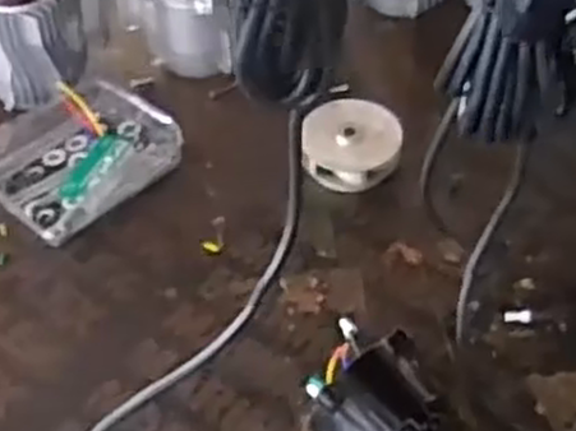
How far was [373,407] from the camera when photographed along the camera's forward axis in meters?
0.671

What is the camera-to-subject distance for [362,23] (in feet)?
3.472

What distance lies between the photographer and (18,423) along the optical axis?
0.764m

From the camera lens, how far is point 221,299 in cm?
83.9

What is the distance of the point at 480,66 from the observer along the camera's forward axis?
0.493 meters

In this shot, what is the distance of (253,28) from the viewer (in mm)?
462

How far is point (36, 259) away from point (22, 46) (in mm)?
209

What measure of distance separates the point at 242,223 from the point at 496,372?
26.5cm

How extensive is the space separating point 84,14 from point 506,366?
53.8 centimetres

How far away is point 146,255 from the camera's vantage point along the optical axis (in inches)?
34.85

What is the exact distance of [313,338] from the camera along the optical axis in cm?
81.4

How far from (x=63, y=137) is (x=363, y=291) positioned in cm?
34.1

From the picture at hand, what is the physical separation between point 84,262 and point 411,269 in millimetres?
296

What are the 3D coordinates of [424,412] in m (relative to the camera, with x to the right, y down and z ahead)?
(0.096, 0.139, 0.674)

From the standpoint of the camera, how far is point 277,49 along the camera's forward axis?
1.556 feet

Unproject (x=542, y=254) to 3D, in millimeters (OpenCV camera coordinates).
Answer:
(220, 34, 825)

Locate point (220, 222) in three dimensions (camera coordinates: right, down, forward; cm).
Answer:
(-6.2, 0.7, 89.8)

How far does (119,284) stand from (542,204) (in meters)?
0.379
